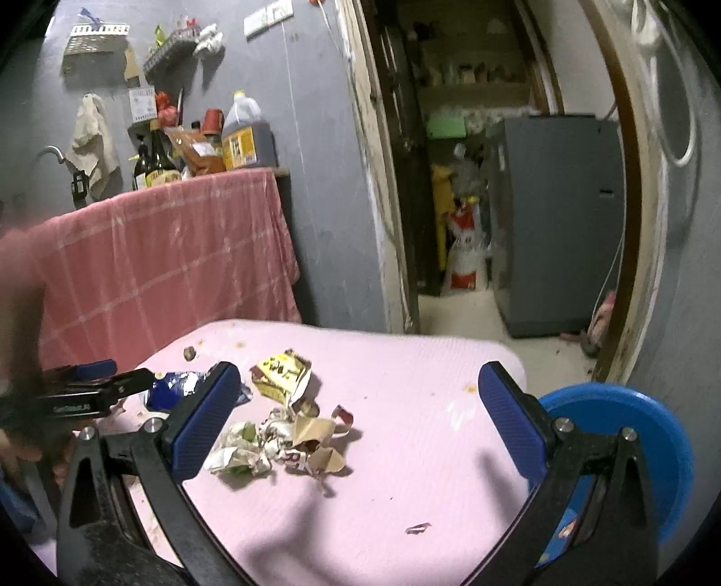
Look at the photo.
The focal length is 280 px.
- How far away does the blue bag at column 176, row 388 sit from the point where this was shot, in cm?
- Depth: 21.7 cm.
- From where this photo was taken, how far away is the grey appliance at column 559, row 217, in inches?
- Roughly 29.2 in from the viewpoint.
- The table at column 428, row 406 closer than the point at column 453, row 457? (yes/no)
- no
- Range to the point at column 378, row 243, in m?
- The point at column 378, row 243 sits about 0.663 m away.
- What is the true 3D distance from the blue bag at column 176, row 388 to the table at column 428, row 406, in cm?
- I get 23.4 cm.
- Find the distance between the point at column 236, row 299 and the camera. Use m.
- The point at column 236, row 299 sits about 0.516 m away.
